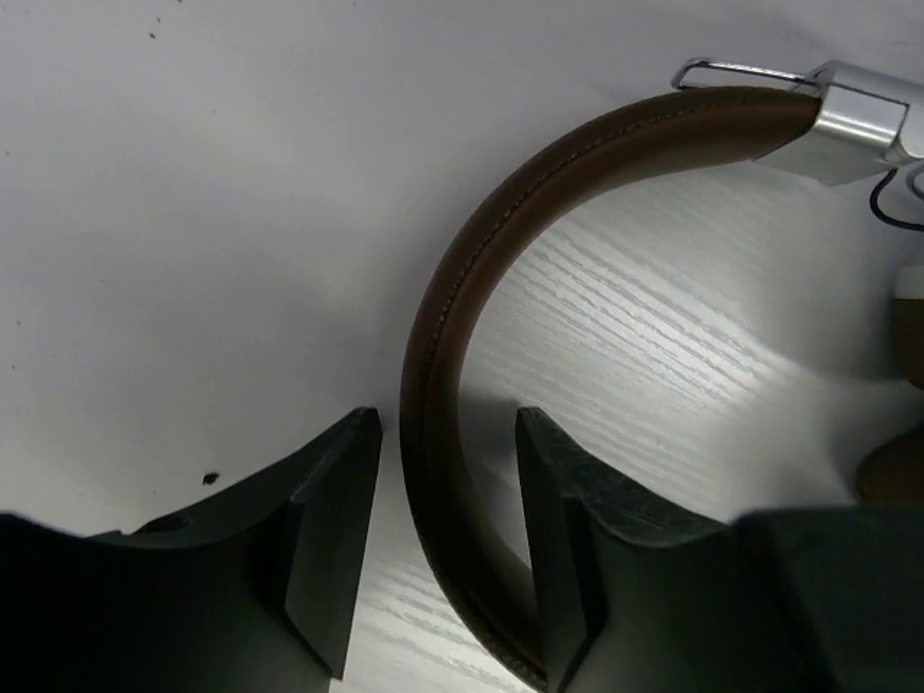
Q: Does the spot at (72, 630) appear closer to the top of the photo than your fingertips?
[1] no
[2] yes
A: 1
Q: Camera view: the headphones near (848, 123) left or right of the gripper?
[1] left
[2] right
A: 2
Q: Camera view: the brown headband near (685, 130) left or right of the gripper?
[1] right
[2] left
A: 1
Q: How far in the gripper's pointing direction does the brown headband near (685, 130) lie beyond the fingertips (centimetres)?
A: 2.3 centimeters
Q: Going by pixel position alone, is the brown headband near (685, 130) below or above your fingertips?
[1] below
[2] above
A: 2
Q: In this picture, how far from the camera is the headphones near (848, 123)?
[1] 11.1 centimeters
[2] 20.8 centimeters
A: 1
